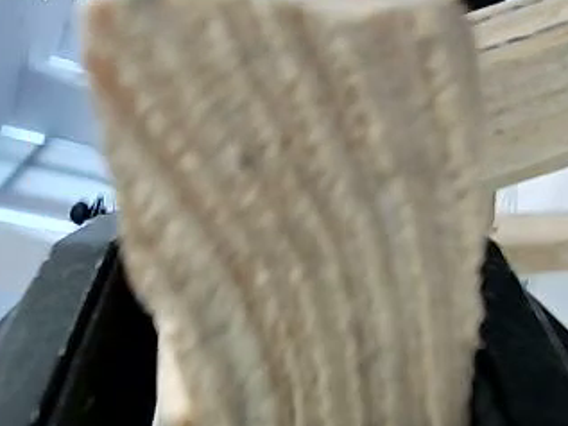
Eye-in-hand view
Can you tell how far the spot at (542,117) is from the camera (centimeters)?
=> Maybe 8.5 cm.
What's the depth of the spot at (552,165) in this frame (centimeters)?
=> Maybe 8.9 cm.
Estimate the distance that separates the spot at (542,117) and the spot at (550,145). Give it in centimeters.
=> I get 0.5 cm.
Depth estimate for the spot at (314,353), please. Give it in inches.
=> The camera is 2.3 in from the spot at (314,353).
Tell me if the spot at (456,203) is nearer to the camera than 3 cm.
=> no
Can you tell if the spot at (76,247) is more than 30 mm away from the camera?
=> yes
